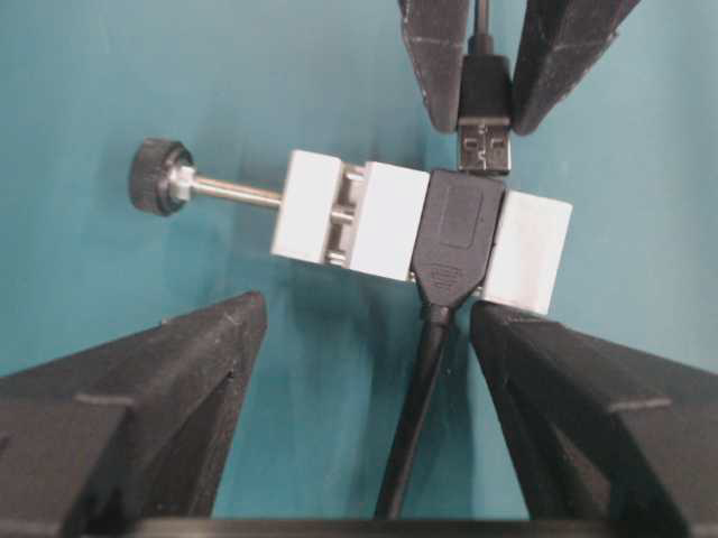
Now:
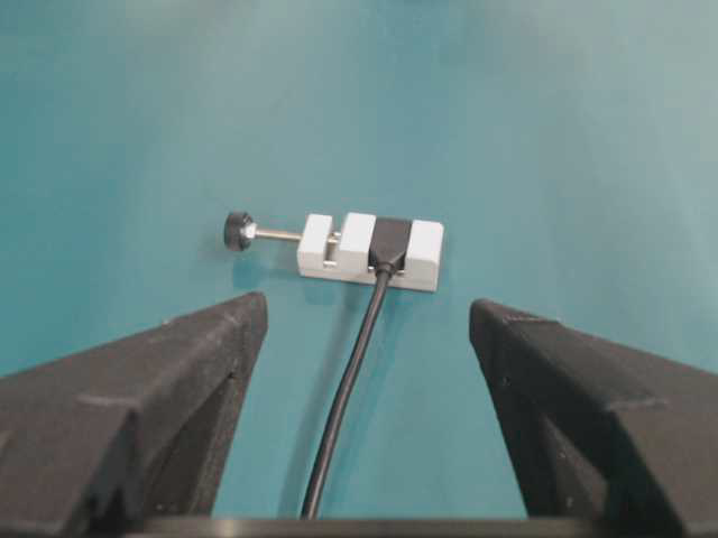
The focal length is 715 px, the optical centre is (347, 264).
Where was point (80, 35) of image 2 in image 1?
out of view
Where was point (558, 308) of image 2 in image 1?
out of view
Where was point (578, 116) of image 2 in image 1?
out of view
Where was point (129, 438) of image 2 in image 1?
on the gripper
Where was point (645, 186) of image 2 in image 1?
out of view
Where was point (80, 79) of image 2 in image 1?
out of view
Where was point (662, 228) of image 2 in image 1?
out of view
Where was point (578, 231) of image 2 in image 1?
out of view
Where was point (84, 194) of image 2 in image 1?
out of view
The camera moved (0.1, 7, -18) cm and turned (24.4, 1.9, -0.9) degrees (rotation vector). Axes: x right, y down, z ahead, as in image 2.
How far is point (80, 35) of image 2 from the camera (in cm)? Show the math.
In image 1: out of view, so can't triangulate
Estimated depth ≈ 50.1 cm
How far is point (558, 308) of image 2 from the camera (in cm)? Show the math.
In image 1: out of view, so can't triangulate
Estimated depth ≈ 33.3 cm
